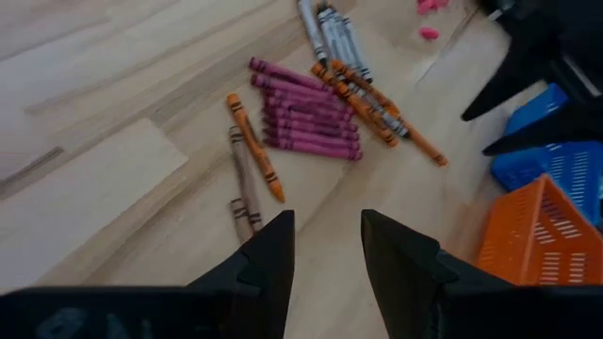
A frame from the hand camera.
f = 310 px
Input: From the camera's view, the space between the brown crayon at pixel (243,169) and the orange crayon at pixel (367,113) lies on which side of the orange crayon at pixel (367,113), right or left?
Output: left
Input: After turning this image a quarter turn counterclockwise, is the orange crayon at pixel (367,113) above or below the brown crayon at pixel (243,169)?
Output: above
